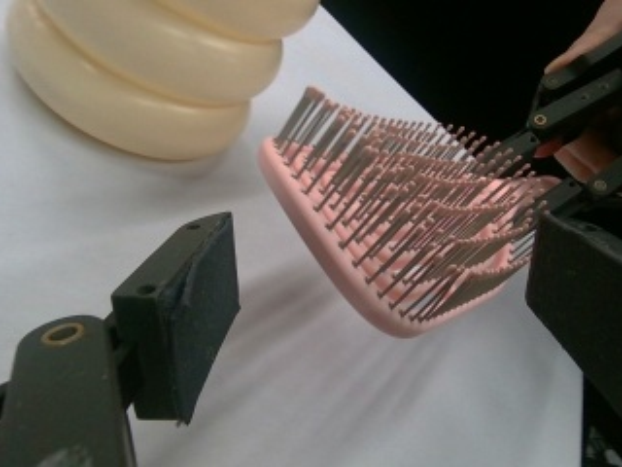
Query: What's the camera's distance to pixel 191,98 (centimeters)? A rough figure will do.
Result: 17 centimeters or so.
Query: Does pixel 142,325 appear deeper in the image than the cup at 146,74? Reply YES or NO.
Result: NO
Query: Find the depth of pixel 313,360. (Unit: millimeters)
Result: I'd estimate 170 millimeters.
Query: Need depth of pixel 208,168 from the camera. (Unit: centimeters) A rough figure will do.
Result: Around 21 centimeters.
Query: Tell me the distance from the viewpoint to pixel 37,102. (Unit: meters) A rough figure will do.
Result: 0.18 meters from the camera.
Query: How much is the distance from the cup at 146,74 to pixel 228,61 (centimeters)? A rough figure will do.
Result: Estimated: 3 centimeters.
